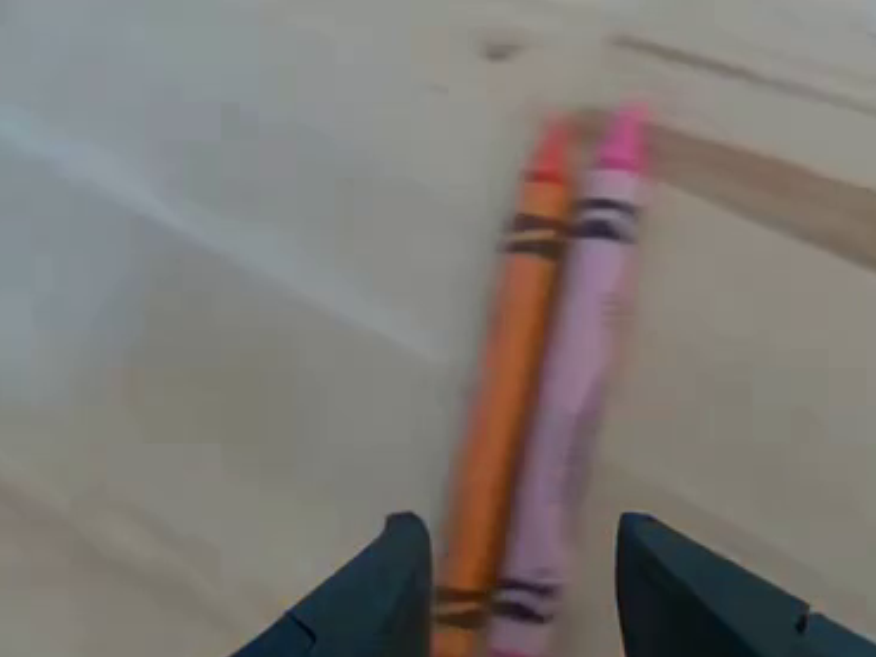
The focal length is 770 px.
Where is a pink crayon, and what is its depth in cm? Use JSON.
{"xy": [578, 356], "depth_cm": 12.8}
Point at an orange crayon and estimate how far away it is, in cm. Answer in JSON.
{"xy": [540, 224], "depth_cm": 12.8}
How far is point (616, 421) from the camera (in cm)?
12.7
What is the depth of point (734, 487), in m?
0.121
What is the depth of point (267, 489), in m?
0.144
